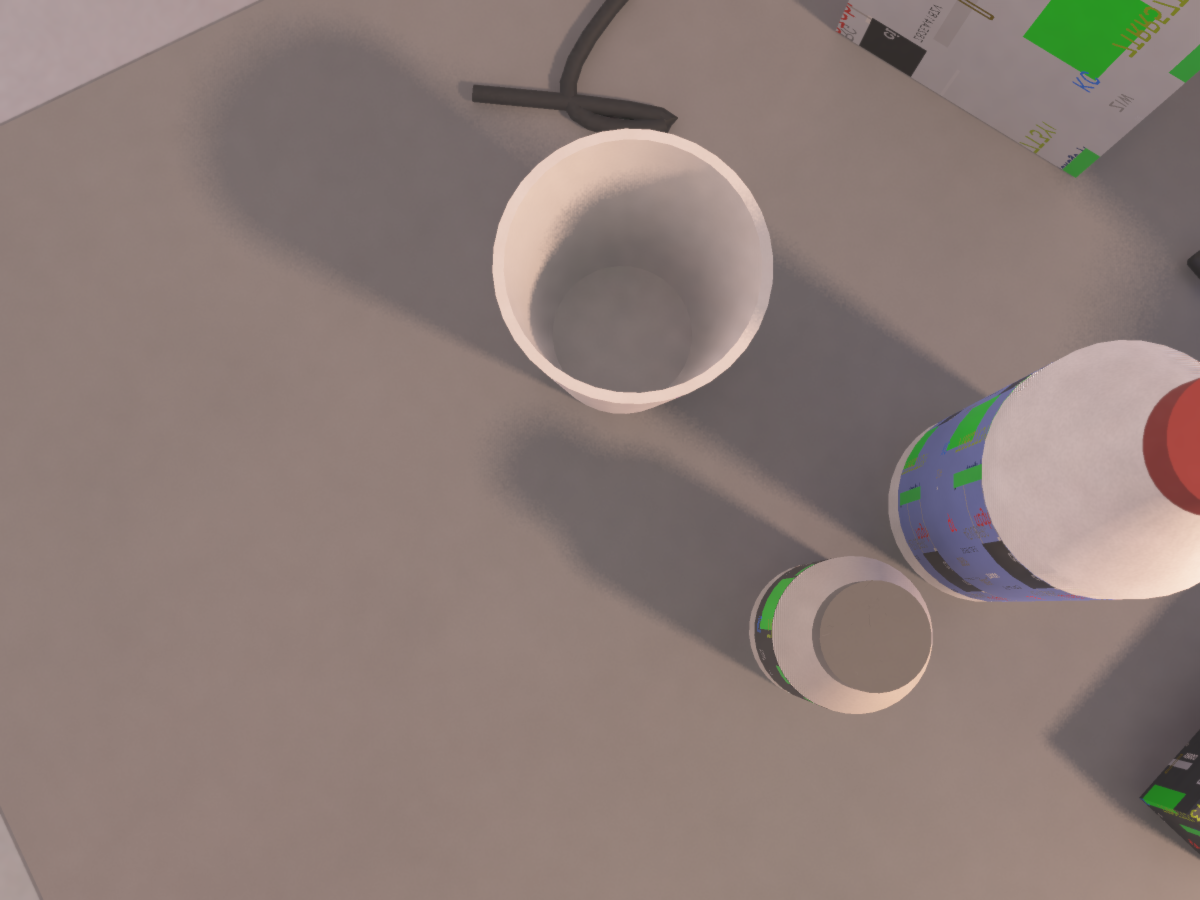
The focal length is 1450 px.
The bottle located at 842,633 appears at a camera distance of 39 centimeters.
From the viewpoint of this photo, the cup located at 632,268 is 49 centimeters away.
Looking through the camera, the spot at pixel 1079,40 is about 42 centimeters away.
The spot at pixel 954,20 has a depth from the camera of 45 centimeters.
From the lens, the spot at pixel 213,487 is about 49 centimeters away.
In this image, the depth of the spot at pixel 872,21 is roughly 48 centimeters.
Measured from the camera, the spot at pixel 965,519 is 40 centimeters away.
